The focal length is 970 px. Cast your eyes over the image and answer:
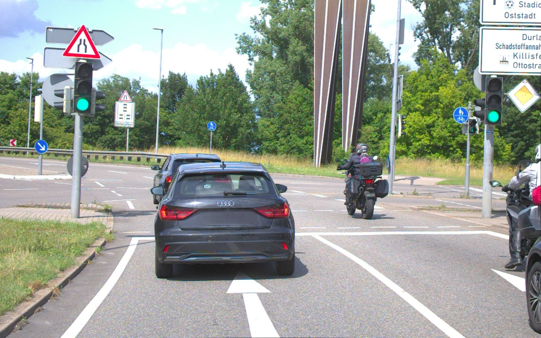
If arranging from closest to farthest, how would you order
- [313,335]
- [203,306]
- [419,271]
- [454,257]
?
[313,335]
[203,306]
[419,271]
[454,257]

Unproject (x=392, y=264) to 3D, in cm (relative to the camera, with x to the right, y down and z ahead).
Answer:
(169, 134, 1318)

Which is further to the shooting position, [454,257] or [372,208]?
[372,208]

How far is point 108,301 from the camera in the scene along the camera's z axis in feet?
33.1

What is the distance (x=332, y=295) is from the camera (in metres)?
10.4

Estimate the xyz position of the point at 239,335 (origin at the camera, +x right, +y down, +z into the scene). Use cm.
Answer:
(-25, 142, 815)

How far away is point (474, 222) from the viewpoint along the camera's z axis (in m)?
20.7

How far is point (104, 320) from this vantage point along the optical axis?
354 inches

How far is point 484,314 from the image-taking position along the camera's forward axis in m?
9.25

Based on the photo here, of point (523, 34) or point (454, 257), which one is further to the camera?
point (523, 34)

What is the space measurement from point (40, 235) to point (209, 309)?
679 centimetres

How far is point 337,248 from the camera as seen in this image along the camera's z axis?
15286 mm

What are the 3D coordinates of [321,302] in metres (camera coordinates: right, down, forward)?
(0.54, 1.41, 10.03)

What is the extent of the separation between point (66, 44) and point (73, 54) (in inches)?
11.5

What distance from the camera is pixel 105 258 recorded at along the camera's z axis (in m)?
14.1

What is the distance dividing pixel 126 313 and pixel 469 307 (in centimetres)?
341

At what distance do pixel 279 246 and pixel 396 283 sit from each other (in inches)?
57.0

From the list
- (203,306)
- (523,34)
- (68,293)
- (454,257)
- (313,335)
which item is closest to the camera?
(313,335)

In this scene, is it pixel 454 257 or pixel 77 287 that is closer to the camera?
pixel 77 287

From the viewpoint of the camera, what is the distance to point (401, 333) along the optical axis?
829 centimetres

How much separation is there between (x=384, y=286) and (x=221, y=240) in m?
1.94

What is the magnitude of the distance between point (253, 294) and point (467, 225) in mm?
10213

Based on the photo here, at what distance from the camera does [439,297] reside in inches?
403
